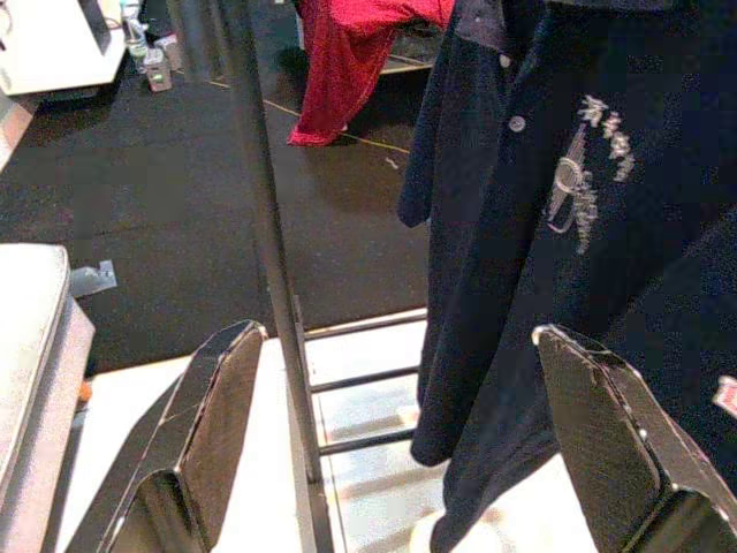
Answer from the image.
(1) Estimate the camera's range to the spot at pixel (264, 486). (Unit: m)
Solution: 0.861 metres.
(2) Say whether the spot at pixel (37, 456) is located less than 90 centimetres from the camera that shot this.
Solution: Yes.
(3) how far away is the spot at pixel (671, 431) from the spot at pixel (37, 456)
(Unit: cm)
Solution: 72.5 centimetres.
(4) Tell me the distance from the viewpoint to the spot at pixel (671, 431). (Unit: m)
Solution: 0.072 metres.
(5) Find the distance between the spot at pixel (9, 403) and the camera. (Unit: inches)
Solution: 22.8 inches.
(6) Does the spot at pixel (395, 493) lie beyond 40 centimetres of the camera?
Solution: Yes.
